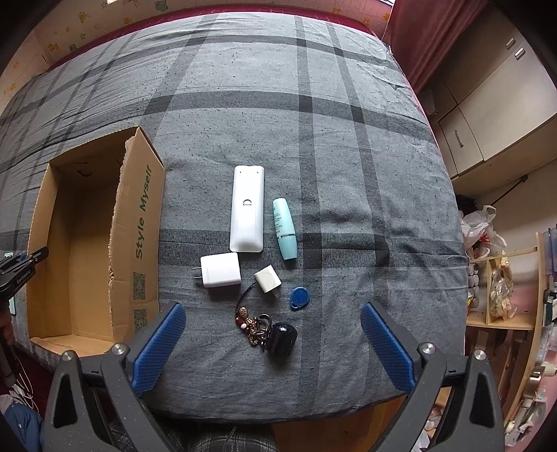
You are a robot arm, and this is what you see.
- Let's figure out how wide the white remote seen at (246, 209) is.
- roughly 1.8 inches
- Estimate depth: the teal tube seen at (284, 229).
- roughly 11.4 inches
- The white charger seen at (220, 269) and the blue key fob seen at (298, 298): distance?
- roughly 4.4 inches
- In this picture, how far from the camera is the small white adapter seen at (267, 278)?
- roughly 10.7 inches
